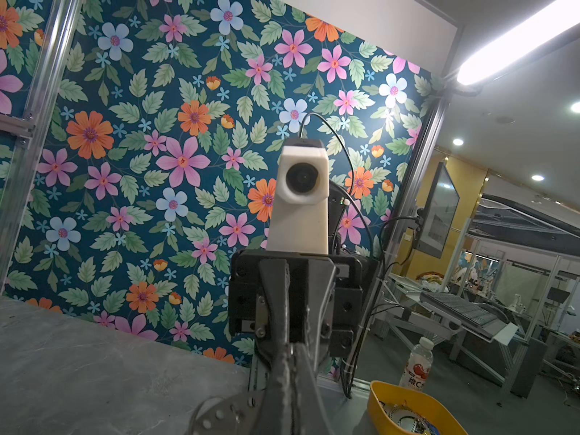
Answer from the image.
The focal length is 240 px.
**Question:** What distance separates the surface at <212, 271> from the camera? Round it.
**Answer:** Approximately 73 cm.

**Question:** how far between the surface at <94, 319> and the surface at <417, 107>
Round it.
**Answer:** Approximately 110 cm.

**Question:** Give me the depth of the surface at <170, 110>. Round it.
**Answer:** Approximately 67 cm.

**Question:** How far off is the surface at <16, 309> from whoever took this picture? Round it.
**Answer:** Approximately 59 cm.

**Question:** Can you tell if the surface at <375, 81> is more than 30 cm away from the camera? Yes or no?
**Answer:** Yes.

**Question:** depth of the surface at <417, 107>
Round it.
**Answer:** Approximately 72 cm.

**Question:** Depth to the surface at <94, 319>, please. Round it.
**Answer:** Approximately 70 cm.

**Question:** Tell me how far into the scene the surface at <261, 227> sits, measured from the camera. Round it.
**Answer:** Approximately 72 cm.

